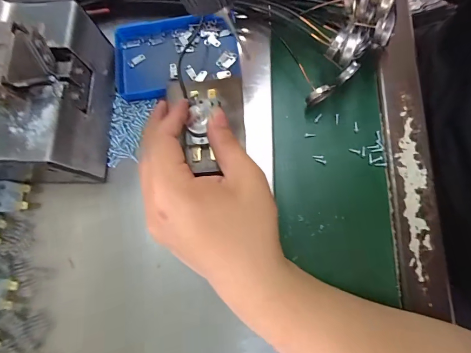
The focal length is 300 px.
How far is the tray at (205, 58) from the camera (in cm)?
28.9
